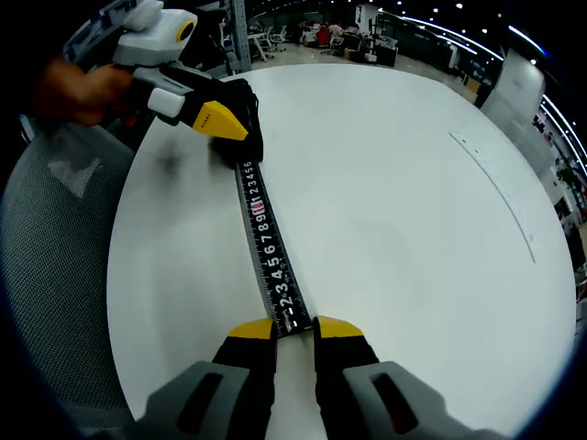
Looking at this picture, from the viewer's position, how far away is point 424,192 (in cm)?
18.3

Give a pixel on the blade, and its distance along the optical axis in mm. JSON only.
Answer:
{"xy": [267, 238], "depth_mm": 146}

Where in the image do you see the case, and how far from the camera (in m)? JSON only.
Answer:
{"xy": [254, 146], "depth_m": 0.183}

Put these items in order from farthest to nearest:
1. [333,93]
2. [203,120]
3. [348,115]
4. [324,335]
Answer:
[333,93]
[348,115]
[203,120]
[324,335]

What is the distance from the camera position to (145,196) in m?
0.190

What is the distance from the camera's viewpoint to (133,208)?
0.182 metres

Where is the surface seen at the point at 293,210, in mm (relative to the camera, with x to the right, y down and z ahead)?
(-3, -15, 172)

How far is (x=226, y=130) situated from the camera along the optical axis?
0.478 ft

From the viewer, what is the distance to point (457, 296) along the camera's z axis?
4.93 inches

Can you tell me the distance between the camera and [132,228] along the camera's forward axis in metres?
0.167

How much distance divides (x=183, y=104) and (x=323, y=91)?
29.6 centimetres

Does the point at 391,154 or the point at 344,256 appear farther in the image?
the point at 391,154

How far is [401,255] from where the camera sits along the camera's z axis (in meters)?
0.149

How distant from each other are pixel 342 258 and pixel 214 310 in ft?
0.356

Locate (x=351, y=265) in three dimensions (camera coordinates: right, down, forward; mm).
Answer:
(43, 30, 146)

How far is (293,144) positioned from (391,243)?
0.516 ft

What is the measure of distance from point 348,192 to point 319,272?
0.274 ft

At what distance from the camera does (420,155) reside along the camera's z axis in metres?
0.216

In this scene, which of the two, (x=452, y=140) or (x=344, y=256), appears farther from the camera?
(x=452, y=140)
